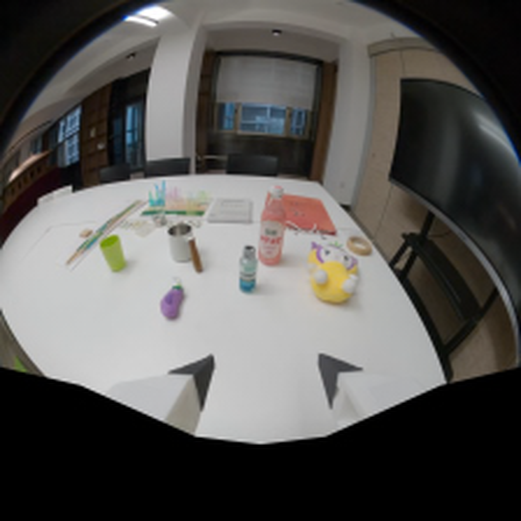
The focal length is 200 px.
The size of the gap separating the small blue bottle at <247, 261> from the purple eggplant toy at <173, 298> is 136 mm.
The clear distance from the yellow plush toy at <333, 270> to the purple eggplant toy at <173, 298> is 294 mm.
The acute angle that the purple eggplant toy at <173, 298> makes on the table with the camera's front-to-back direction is 4 degrees.
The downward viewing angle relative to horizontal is 37 degrees.
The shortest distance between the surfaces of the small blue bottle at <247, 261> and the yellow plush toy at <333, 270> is 122 mm.
